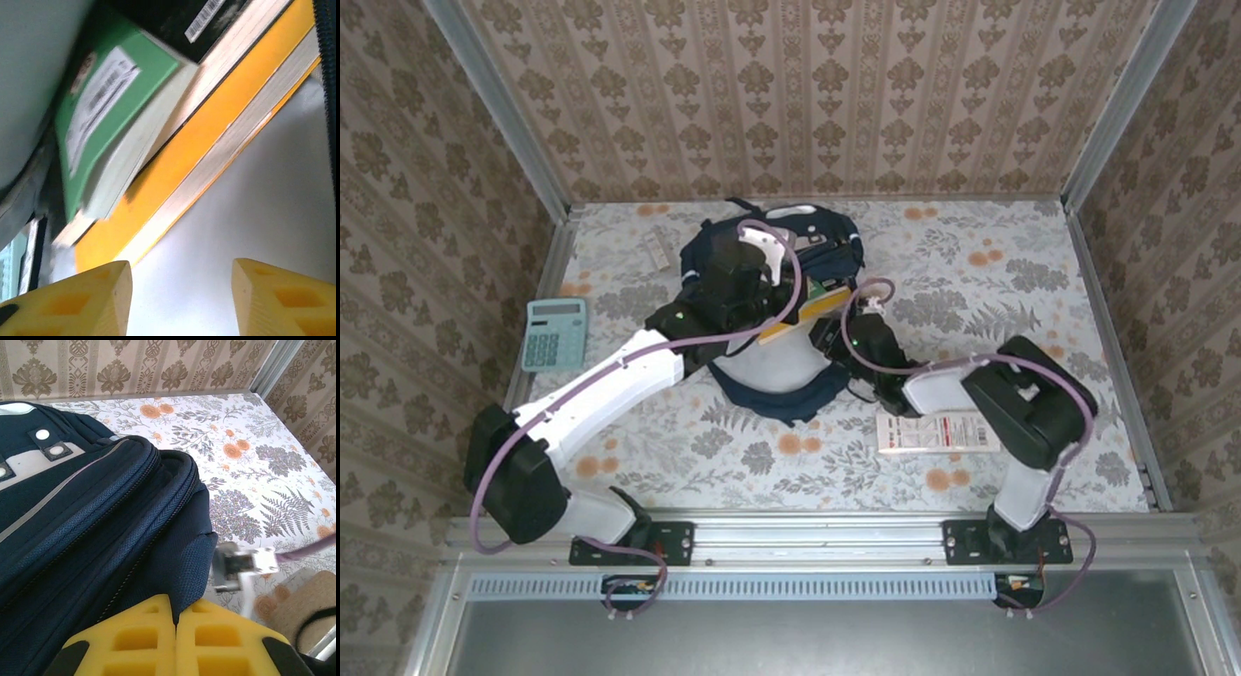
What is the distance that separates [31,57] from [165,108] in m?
0.081

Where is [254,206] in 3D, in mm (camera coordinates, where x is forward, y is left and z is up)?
(122, -39, -17)

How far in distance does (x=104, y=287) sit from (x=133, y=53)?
0.100 metres

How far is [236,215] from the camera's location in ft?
0.420

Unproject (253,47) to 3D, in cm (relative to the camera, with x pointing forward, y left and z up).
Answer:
(10.6, -3.4, 4.8)

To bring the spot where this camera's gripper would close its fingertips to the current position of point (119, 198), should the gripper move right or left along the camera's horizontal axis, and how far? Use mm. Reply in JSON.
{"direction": "left", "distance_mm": 30}

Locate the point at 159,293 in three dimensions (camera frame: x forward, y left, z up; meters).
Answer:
(0.151, 0.004, -0.070)

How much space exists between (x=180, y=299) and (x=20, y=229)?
173mm

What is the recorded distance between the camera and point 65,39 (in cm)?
15.6

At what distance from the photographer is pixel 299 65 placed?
10.3 centimetres

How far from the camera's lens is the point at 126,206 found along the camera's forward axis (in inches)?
6.23

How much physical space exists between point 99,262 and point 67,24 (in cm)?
13.8

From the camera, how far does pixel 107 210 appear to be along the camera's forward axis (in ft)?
0.476

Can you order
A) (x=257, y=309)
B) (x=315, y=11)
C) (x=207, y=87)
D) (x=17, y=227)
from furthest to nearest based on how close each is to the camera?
(x=17, y=227)
(x=207, y=87)
(x=315, y=11)
(x=257, y=309)

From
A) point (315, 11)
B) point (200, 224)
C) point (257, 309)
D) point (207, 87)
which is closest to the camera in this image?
point (257, 309)

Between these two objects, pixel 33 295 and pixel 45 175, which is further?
pixel 45 175

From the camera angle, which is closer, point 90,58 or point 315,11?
point 315,11

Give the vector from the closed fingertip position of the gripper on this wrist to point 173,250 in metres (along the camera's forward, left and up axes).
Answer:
(0.058, 0.001, -0.010)

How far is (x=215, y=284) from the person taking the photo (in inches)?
4.98

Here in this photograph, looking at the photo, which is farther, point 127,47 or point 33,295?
point 127,47

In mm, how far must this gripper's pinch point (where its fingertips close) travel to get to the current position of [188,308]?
54

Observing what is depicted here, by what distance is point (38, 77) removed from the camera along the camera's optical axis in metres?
0.159

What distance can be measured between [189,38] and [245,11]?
28 millimetres

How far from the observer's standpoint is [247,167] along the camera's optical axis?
0.129 m

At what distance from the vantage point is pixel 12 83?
0.146 m

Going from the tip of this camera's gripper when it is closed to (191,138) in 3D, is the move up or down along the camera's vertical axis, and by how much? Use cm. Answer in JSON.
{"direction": "up", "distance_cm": 5.0}

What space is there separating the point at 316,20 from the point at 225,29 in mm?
33
